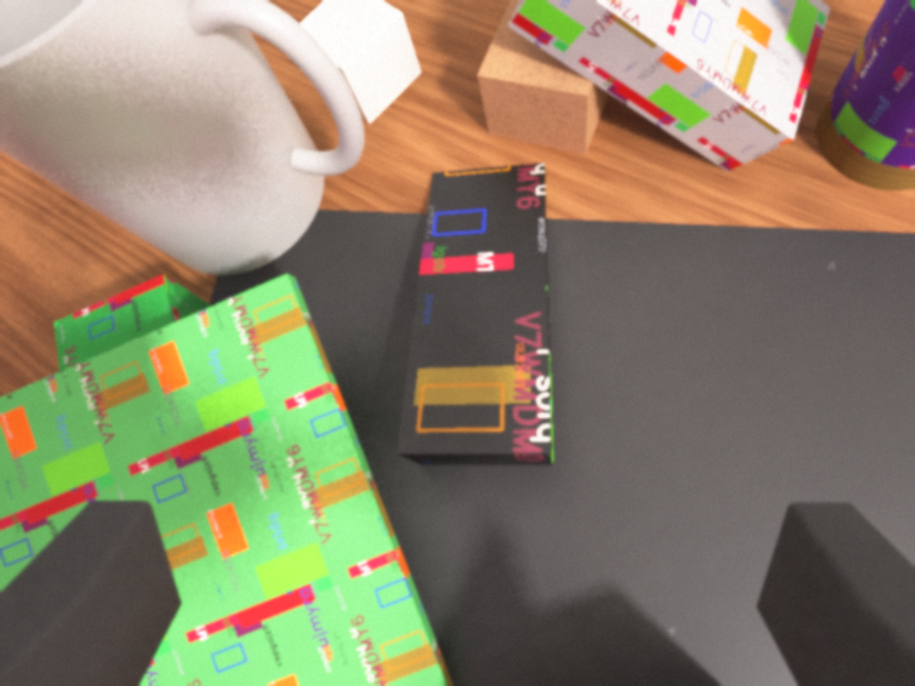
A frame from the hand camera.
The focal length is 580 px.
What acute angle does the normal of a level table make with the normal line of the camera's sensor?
21°

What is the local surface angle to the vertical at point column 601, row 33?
0°

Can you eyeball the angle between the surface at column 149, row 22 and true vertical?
1°

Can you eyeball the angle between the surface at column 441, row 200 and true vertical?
76°

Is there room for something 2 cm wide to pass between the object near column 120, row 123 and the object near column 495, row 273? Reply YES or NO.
YES

